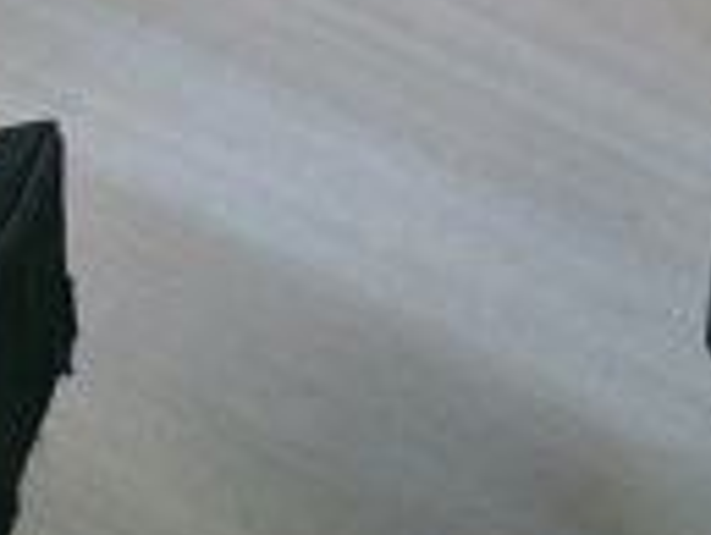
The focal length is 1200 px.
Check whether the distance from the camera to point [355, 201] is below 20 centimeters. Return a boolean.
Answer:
True
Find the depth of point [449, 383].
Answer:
Roughly 13.5 centimeters.
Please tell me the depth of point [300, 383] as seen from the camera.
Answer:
Around 13.5 centimeters.
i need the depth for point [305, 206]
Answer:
Its depth is about 14.3 centimeters.
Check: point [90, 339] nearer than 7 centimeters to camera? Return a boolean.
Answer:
False
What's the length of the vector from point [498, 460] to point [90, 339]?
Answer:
That's roughly 4.7 centimeters.
